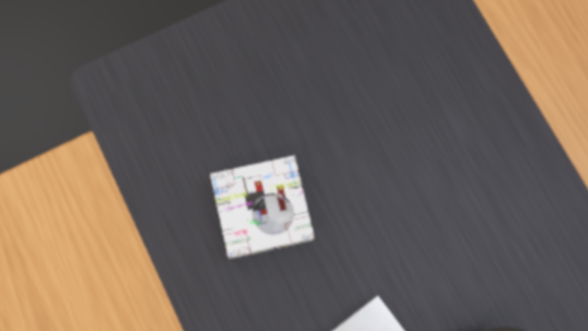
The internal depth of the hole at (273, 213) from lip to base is 1.5 centimeters.
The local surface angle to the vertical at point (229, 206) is 90 degrees.
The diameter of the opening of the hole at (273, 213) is 2.9 centimeters.
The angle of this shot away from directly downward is 11 degrees.
